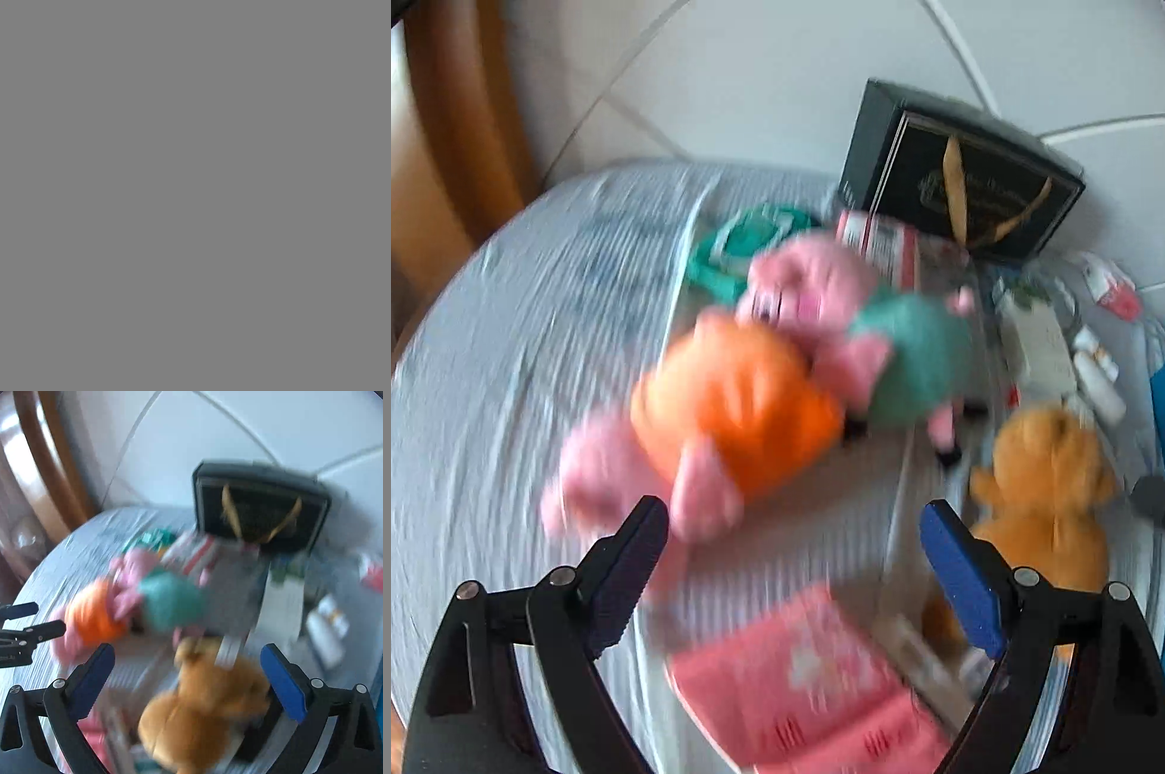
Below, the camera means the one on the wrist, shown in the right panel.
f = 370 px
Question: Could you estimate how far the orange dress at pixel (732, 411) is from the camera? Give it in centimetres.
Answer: 20.1 cm

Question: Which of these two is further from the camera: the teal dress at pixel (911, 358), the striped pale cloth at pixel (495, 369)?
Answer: the striped pale cloth

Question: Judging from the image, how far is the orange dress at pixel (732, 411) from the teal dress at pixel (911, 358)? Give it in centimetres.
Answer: 12.8 cm

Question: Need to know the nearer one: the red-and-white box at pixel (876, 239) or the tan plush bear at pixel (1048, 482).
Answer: the tan plush bear

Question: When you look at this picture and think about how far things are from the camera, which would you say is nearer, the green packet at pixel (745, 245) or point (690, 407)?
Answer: point (690, 407)

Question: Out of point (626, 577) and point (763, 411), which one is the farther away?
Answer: point (763, 411)

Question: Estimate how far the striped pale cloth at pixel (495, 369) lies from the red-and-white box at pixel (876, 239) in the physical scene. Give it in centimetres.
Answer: 40.3 cm

